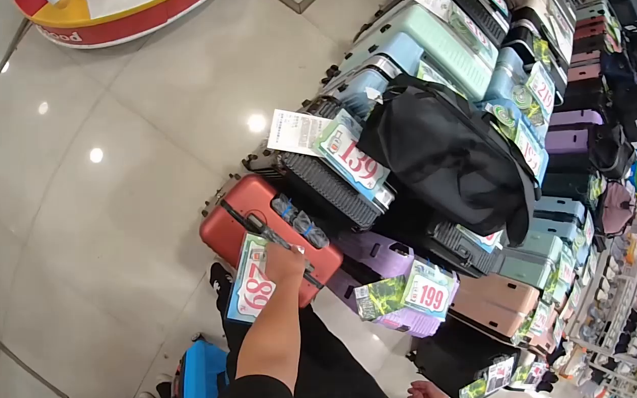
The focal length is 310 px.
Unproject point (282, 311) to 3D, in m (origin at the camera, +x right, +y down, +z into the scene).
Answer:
(-0.062, 0.190, 0.503)

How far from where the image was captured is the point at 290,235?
74.7cm

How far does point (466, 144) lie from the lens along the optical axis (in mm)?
546

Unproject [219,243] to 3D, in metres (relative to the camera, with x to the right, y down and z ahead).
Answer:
(-0.234, 0.103, 0.705)

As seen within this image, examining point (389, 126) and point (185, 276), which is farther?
point (185, 276)

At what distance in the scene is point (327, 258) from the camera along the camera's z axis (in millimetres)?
801

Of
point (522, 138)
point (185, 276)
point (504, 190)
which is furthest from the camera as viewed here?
point (185, 276)

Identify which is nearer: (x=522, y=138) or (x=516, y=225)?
(x=516, y=225)

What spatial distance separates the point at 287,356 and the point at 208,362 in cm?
73.8

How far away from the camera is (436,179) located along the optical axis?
700 millimetres

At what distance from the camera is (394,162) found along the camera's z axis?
2.372 ft

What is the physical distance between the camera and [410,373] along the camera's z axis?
4.710 feet

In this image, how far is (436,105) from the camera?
1.750 ft

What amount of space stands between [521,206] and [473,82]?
1.420 feet

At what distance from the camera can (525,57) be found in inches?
36.92

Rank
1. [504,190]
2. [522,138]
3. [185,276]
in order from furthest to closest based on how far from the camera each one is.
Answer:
1. [185,276]
2. [522,138]
3. [504,190]

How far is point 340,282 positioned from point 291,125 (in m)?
0.56

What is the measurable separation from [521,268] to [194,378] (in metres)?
1.41

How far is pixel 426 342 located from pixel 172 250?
4.176 feet

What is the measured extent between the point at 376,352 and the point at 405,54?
1377mm

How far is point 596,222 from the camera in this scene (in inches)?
48.34

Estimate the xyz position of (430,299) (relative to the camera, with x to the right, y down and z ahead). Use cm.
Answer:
(34.3, 31.1, 88.4)
